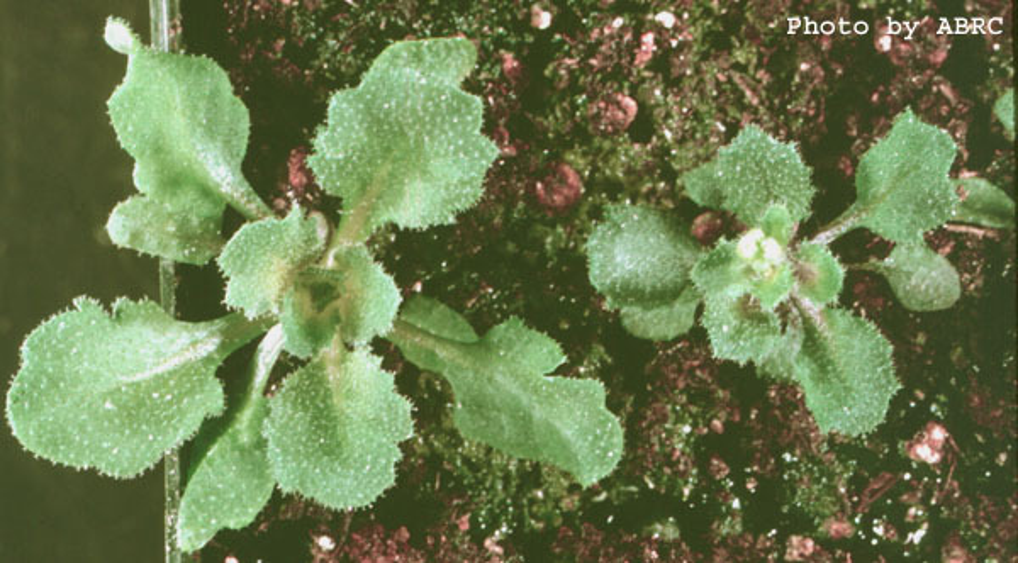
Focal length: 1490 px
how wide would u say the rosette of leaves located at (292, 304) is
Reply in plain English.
About 3.5 centimetres across.
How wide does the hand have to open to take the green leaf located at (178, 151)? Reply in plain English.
Just about 0.8 centimetres.
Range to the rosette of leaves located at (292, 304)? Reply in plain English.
9.5 centimetres.
